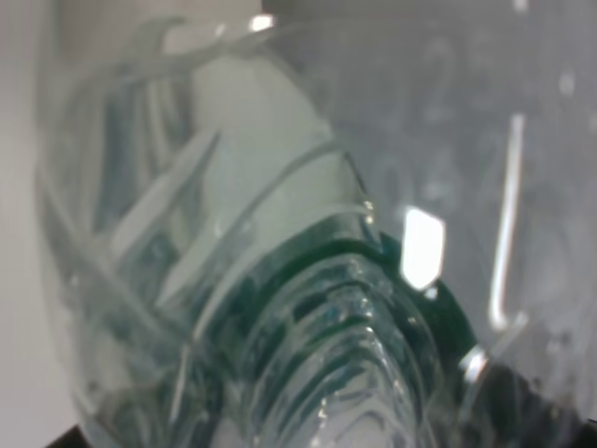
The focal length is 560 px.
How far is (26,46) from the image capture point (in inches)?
6.85

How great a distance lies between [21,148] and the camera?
17.8cm

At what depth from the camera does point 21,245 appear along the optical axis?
182mm

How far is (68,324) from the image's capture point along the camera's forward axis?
0.195 meters

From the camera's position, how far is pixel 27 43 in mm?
174

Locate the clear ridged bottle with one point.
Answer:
(281, 281)

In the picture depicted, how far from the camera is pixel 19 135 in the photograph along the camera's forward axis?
0.177m

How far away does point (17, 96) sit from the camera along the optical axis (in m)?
0.174

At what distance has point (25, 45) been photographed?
0.174 m
